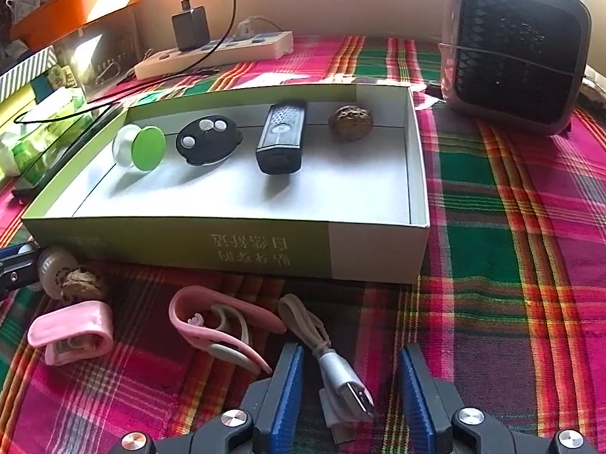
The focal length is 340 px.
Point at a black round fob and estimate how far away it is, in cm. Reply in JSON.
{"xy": [210, 138], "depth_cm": 20.8}
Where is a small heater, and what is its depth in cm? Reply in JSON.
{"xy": [514, 48], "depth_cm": 19.1}
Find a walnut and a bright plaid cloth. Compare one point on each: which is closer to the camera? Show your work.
Walnut: pixel (351, 123), depth ~ 20.8 cm
Bright plaid cloth: pixel (569, 297), depth ~ 14.4 cm
Comparison: 14.4 < 20.8
Closer: bright plaid cloth
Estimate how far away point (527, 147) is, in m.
0.229
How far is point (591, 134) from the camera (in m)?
0.263
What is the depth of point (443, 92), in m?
0.255
